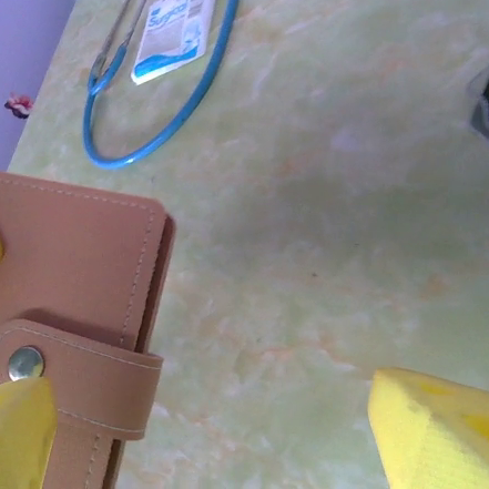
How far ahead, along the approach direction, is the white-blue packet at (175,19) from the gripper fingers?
41 cm

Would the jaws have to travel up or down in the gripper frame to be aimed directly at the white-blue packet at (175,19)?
up

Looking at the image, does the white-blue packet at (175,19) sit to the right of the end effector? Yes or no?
no

